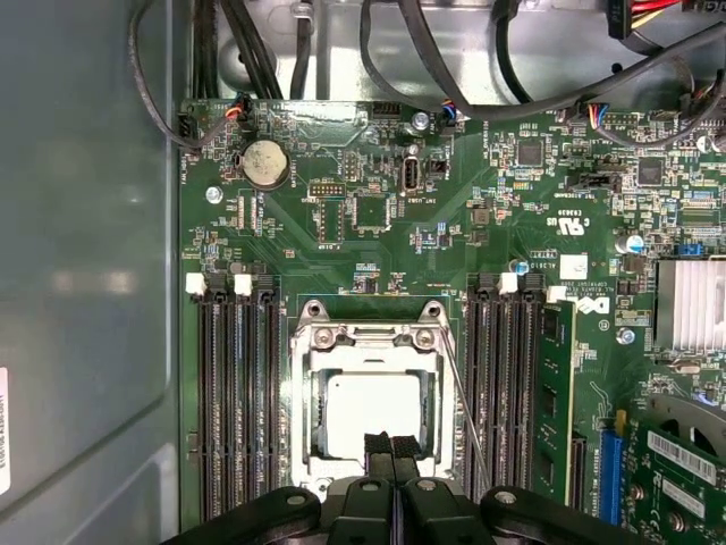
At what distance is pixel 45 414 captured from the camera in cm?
12.1

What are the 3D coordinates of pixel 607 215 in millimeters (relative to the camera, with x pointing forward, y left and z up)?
(211, -116, 30)

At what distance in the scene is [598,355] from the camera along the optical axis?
0.701 ft

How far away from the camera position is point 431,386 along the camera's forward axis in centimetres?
20.9

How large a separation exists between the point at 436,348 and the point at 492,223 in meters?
0.064

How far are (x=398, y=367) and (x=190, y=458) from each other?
0.350 feet

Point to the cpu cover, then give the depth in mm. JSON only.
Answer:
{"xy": [304, 392], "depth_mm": 208}

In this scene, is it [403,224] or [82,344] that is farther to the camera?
[403,224]

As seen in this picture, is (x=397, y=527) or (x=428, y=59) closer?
(x=397, y=527)

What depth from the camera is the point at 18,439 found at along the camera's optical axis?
11.1 centimetres

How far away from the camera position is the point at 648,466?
0.610ft

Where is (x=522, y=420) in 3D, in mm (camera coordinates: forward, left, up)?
(210, -75, -67)

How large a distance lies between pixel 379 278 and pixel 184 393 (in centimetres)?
10.5

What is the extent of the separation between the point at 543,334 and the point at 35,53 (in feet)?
0.673

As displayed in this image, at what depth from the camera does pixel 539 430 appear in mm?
205

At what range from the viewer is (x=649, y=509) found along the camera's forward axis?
0.606ft

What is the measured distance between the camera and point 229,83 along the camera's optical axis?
0.722ft

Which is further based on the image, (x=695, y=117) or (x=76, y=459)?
(x=695, y=117)
